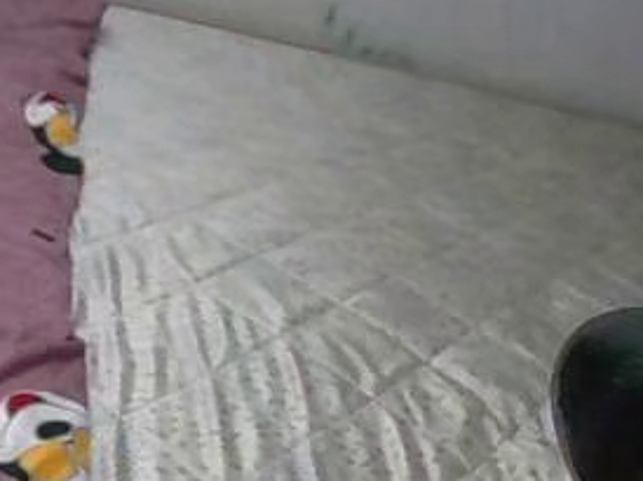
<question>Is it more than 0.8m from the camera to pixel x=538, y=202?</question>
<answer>yes</answer>
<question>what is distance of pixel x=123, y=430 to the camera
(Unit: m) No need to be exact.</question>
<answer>0.65m</answer>
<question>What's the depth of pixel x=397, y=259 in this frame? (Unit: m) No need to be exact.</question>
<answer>1.00m</answer>
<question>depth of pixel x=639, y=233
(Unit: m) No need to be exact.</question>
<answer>1.28m</answer>
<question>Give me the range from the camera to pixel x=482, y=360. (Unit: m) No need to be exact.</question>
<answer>0.88m</answer>
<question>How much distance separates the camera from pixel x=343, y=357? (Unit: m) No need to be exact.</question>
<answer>0.81m</answer>
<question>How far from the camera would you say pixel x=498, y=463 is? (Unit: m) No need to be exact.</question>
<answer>0.76m</answer>
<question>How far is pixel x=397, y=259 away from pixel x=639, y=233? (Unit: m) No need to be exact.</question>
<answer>0.43m</answer>
